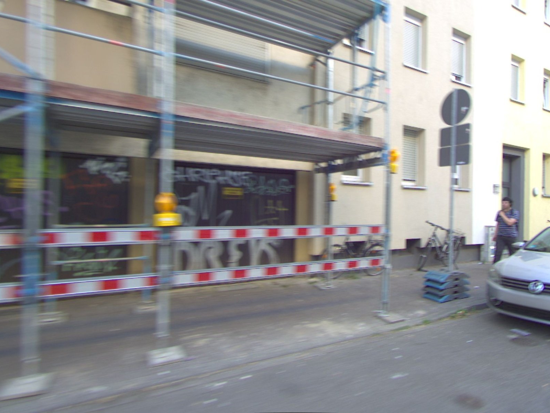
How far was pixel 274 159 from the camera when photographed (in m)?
6.55

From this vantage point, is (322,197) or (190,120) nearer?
(190,120)

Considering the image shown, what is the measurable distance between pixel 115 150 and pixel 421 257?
6.64 meters

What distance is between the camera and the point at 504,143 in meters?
10.1

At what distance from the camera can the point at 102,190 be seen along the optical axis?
213 inches

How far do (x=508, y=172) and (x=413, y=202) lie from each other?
5.15 meters

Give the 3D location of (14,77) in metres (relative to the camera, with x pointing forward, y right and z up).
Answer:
(3.07, -2.23, 1.06)

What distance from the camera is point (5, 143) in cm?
478

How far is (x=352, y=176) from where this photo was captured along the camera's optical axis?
763 centimetres

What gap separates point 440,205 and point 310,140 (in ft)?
18.5

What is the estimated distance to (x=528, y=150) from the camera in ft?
34.6

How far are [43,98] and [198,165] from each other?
2.94 m

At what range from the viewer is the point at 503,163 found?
35.7 ft

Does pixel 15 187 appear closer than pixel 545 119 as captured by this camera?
Yes

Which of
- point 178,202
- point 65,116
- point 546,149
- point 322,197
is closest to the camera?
point 65,116

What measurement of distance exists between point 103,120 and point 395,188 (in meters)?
6.17

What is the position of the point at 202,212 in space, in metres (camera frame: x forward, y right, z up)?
(6.06, -1.27, -0.11)

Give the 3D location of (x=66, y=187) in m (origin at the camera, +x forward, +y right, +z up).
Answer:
(5.17, -3.03, 0.27)

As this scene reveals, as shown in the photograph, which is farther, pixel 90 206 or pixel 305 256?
pixel 305 256

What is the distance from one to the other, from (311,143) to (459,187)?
239 inches

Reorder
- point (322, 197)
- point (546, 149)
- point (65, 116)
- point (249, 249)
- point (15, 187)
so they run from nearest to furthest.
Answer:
point (65, 116) → point (15, 187) → point (249, 249) → point (322, 197) → point (546, 149)

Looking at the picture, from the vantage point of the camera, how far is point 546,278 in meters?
3.99

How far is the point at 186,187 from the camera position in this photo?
234 inches
